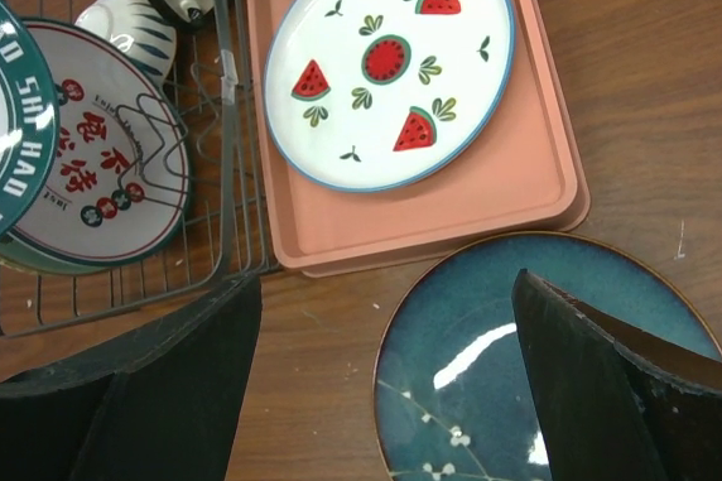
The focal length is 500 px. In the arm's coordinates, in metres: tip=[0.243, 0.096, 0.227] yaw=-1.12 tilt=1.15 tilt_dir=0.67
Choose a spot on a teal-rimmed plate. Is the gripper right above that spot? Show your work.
Teal-rimmed plate: at (19, 115)
Where the gripper would land: (522, 312)
Gap right in the picture: about -0.254 m
Gap up in the picture: about 0.112 m
Picture right, in the arm's axes = (cos(yaw), sin(yaw)) = (cos(-1.12), sin(-1.12)) = (0.436, -0.900)
Picture up, in the arm's axes = (-sin(yaw), cos(yaw)) = (0.900, 0.436)
Move = gap right * picture right + gap up * picture up = -0.254 * (0.436, -0.900) + 0.112 * (0.900, 0.436) = (-0.010, 0.277) m
Goal = tip + move = (0.243, 0.096) + (-0.010, 0.277) = (0.233, 0.373) m
Length of the move = sqrt((-0.010)^2 + 0.277^2) = 0.277 m
Lined up (within 0.02 m)? 0.277 >= 0.02, so no
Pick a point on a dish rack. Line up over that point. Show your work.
Dish rack: at (198, 80)
Where the gripper would land: (522, 312)
Gap right in the picture: about -0.301 m
Gap up in the picture: about 0.232 m
Picture right, in the arm's axes = (cos(yaw), sin(yaw)) = (cos(-1.12), sin(-1.12)) = (0.436, -0.900)
Picture up, in the arm's axes = (-sin(yaw), cos(yaw)) = (0.900, 0.436)
Move = gap right * picture right + gap up * picture up = -0.301 * (0.436, -0.900) + 0.232 * (0.900, 0.436) = (0.078, 0.372) m
Goal = tip + move = (0.243, 0.096) + (0.078, 0.372) = (0.321, 0.468) m
Length of the move = sqrt(0.078^2 + 0.372^2) = 0.380 m
Lined up before moving (within 0.02 m)? 0.380 >= 0.02, so no
